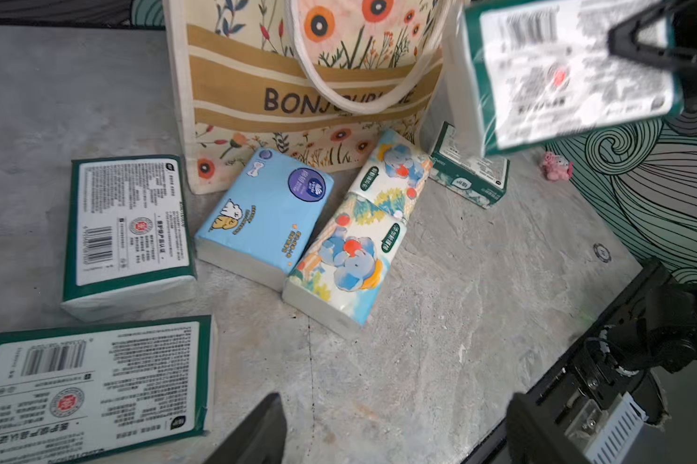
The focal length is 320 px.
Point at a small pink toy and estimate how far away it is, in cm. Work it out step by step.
Pixel: (555, 167)
Opposite edges: (539, 162), (572, 174)
Apparent size = sqrt((572 - 539)**2 + (174 - 162)**2) = 35 px
True size ~ 7.6 cm
Depth = focal length * true size / apparent size = 320 * 7.6 / 35 = 69.5 cm
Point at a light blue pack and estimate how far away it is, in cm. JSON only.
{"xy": [262, 218], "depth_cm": 33.8}
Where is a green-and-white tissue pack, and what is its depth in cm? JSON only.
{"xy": [570, 62], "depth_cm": 22.0}
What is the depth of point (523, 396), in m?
0.09
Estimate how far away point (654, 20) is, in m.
0.20
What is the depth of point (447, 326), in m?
0.42
